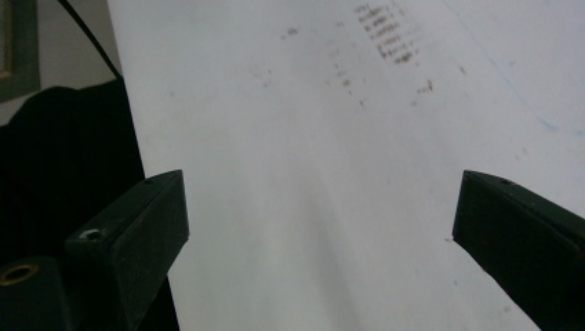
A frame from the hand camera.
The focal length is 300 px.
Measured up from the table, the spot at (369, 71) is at 0 cm.
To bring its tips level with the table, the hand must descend 11 cm.
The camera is 22 cm above the table.
